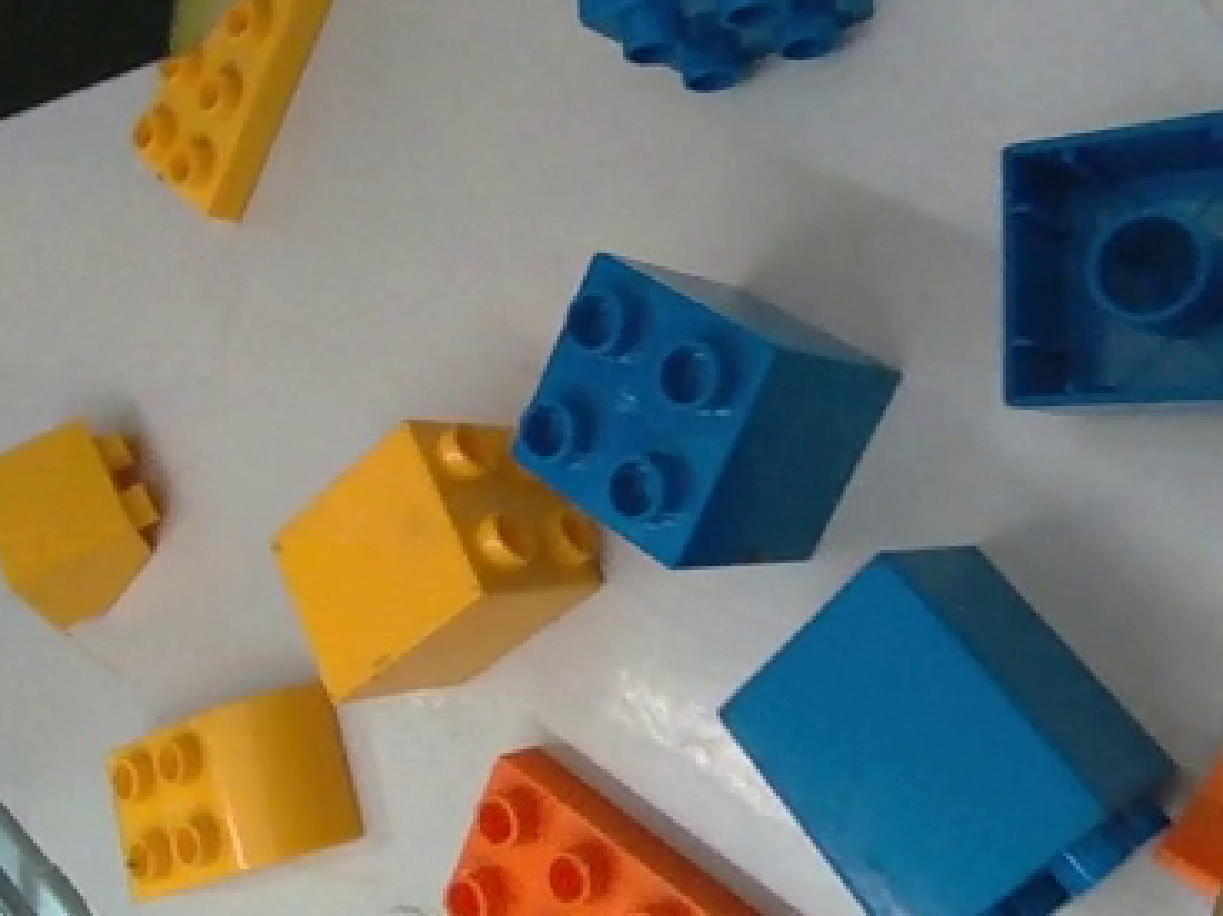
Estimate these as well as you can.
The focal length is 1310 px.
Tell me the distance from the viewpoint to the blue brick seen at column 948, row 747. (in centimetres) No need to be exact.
15
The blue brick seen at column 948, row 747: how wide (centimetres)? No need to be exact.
4
